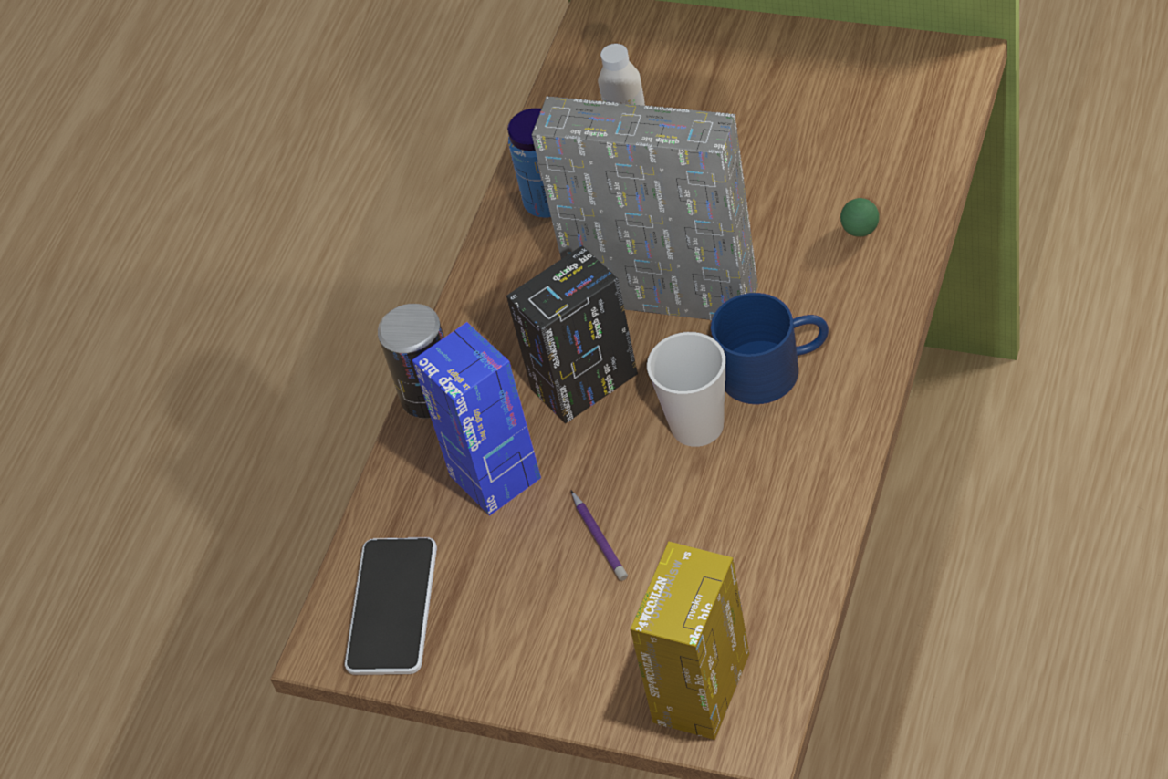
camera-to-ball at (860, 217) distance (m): 2.57
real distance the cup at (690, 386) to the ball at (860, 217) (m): 0.28
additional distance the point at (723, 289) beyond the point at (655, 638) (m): 0.38
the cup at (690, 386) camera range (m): 2.47
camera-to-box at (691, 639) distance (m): 2.12
